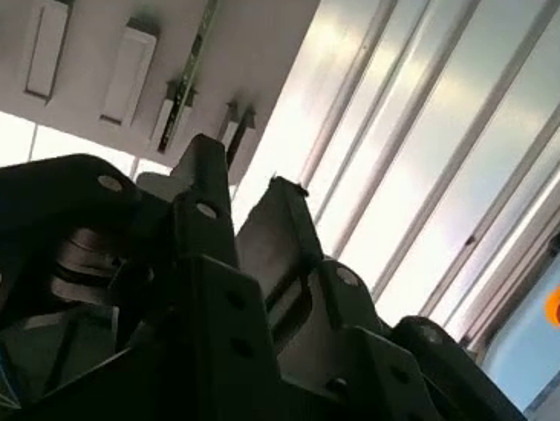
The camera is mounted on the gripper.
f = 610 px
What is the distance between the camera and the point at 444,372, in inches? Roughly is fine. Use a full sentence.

Measured from the camera, the point at 444,372 is 5 in away.

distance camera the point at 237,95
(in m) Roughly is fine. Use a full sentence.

The distance between the lens and the point at 237,95 is 0.34 m.

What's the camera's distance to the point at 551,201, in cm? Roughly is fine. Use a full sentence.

Seen from the camera, the point at 551,201 lies at a depth of 39 cm.

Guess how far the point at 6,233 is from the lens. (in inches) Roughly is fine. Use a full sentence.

In camera coordinates, the point at 6,233 has a depth of 3 in.

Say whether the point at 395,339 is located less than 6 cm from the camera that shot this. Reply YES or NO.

NO.

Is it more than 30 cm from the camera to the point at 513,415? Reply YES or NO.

NO.

